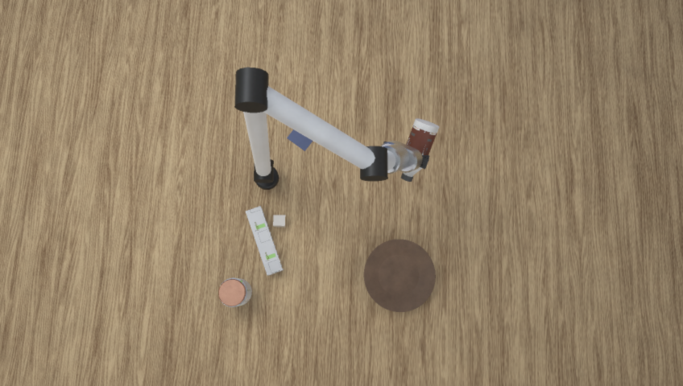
Q1. Distance, the box at (x=264, y=240) to the jar at (x=234, y=292)?
A: 0.33 metres
B: 0.19 metres
A1. B

Q2. Distance, the plate at (x=399, y=275) to the point at (x=419, y=295)?
A: 0.08 metres
B: 0.17 metres
A2. A

Q3. Distance, the point at (x=484, y=4) to the point at (x=387, y=190)?
A: 0.22 metres
B: 0.73 metres
C: 0.40 metres
A3. B

Q4. Distance, the point at (x=455, y=194) to the point at (x=355, y=133)?
A: 0.70 metres
B: 0.37 metres
A4. B

Q5. Distance, the point at (x=389, y=270) to the point at (x=309, y=260)?
A: 0.25 metres
B: 0.12 metres
A5. A

Q6. Tell me the distance from the viewpoint to the box at (x=264, y=240).
A: 1.56 metres
B: 2.69 metres
A6. A

Q7. Looking at this photo, what's the depth of the jar at (x=234, y=292)?
A: 0.72 metres
B: 1.44 metres
C: 2.03 metres
D: 1.02 metres
A7. B

